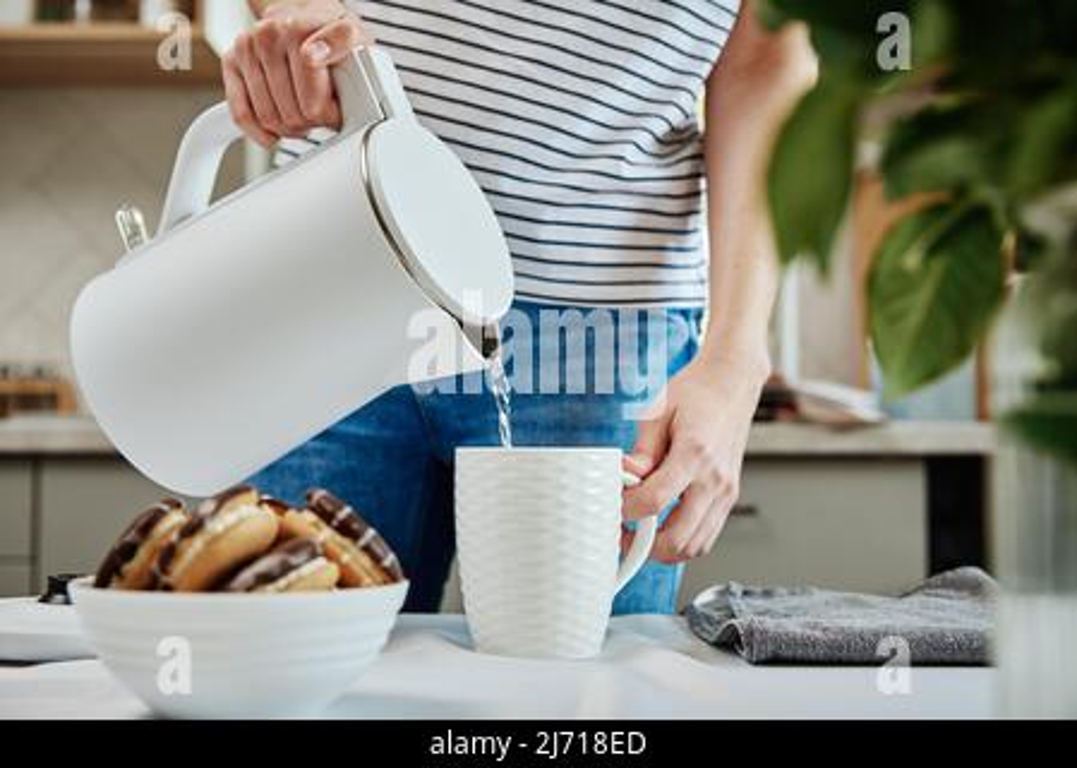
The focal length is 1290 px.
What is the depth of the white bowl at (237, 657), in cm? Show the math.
Edge pixels: (71, 598), (405, 600)
True span ≈ 12.7 cm
Apparent span = √((405 - 71)² + (600 - 598)²) = 334 px
Depth = focal length × true span / apparent span = 1290 × 12.7 / 334 = 49.1 cm
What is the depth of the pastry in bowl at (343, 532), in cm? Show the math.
Edge pixels: (309, 492), (402, 581)
True span ≈ 5.3 cm
Apparent span = √((402 - 309)² + (581 - 492)²) = 129 px
Depth = focal length × true span / apparent span = 1290 × 5.3 / 129 = 53.0 cm
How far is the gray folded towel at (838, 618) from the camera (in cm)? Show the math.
Edge pixels: (683, 616), (993, 616)
True span ≈ 16.1 cm
Apparent span = 993 - 683 = 310 px
Depth = focal length × true span / apparent span = 1290 × 16.1 / 310 = 67.0 cm
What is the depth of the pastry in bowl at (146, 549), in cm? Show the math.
Edge pixels: (170, 498), (119, 588)
True span ≈ 4.1 cm
Apparent span = √((170 - 119)² + (588 - 498)²) = 103 px
Depth = focal length × true span / apparent span = 1290 × 4.1 / 103 = 51.3 cm
